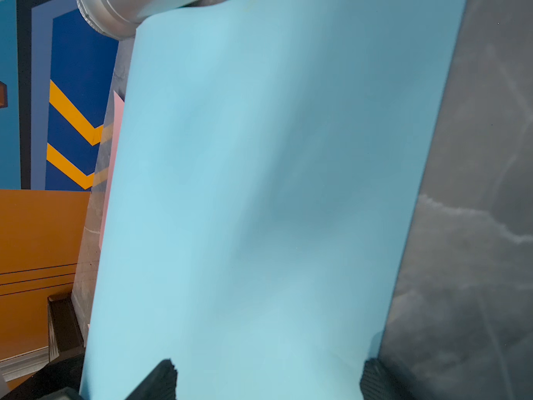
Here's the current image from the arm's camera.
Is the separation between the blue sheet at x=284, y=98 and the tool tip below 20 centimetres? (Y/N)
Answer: Y
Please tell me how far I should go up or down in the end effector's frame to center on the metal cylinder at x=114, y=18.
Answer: 13.0 centimetres up
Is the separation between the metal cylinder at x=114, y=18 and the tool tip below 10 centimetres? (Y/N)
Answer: N
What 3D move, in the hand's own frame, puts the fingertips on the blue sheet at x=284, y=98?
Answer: 0.5 centimetres right; 8.3 centimetres up; 6.5 centimetres forward
